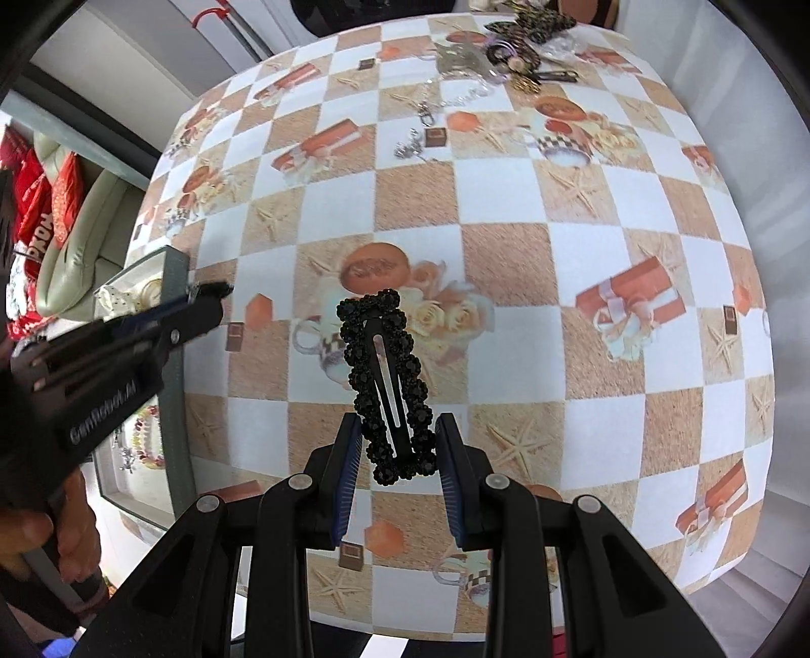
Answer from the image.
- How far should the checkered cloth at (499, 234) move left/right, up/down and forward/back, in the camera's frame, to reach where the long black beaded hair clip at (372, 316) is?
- 0.083 meters to the left, then 0.068 meters down, then 0.076 meters back
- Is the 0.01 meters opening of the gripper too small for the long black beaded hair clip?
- yes
